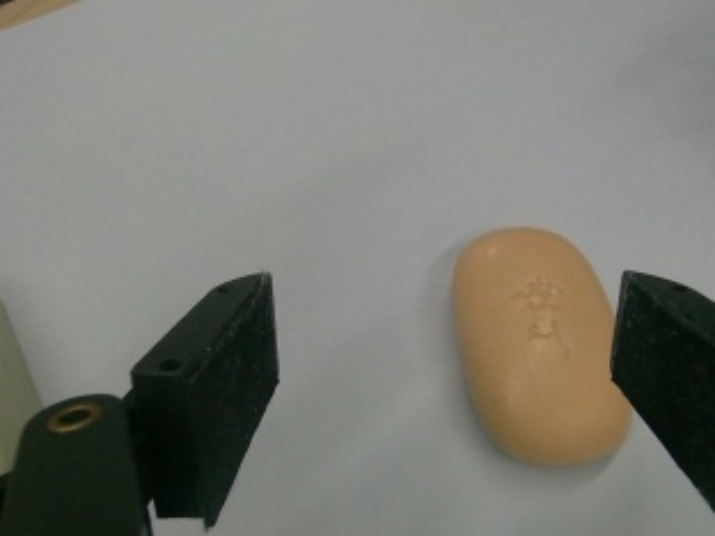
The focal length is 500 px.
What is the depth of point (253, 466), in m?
0.169
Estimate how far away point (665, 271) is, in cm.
20.8
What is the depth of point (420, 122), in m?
0.259
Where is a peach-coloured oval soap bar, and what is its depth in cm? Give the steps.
Pixel: (535, 314)
Edge pixels: (517, 229), (560, 463)
Size in pixels = sqrt((560 - 517)^2 + (463 - 229)^2) = 238 px
True size: about 8.7 cm
Depth = focal length * true size / size in pixels = 500 * 8.7 / 238 = 18.3 cm
